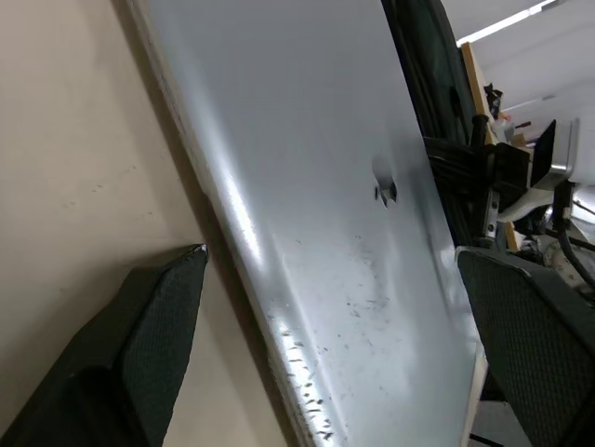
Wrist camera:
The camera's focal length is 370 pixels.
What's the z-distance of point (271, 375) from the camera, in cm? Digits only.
10.6
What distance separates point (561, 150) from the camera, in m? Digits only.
0.218
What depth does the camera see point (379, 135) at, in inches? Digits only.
7.4
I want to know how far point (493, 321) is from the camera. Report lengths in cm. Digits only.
8.4
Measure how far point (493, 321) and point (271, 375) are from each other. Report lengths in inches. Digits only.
2.4
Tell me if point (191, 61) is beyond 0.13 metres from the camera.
nope
